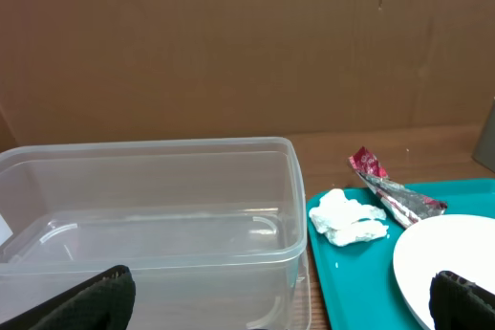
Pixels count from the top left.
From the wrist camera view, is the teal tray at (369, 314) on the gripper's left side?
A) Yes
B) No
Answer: B) No
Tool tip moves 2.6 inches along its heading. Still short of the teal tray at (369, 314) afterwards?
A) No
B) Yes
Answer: B) Yes
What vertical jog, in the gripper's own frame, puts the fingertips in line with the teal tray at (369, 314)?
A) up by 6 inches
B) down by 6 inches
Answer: B) down by 6 inches
